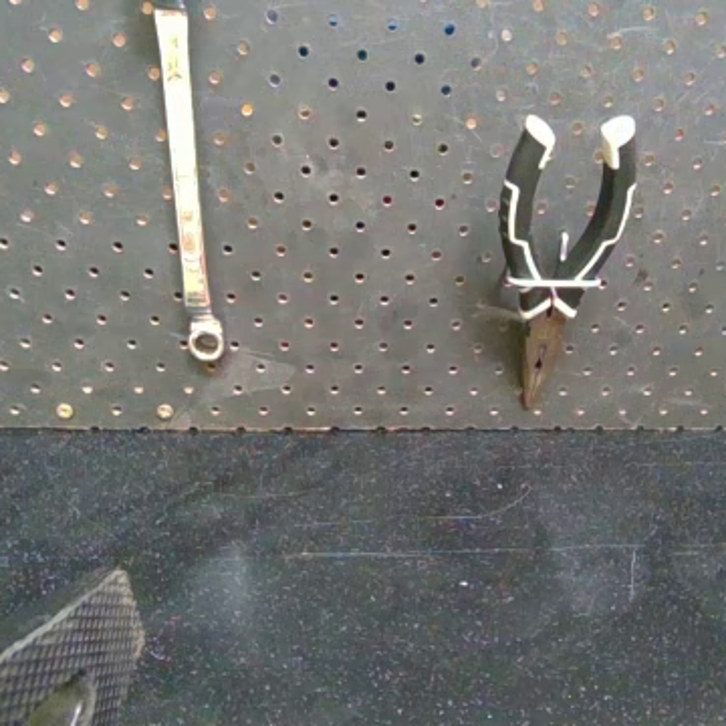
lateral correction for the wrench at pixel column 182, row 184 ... left
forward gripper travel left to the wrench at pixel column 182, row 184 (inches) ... 9.1
